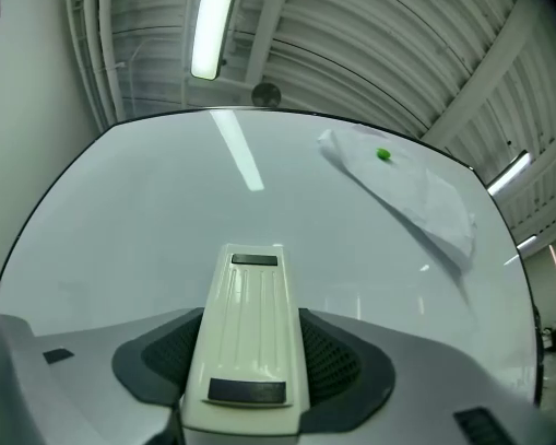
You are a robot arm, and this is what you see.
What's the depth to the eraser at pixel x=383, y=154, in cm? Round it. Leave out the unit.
27
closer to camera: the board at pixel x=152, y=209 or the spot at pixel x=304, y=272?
spot at pixel x=304, y=272
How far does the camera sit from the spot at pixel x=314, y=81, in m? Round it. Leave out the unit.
1.15
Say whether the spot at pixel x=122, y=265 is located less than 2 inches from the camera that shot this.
no
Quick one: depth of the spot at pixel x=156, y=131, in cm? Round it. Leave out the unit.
29
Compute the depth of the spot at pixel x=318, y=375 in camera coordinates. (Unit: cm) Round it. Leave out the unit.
7
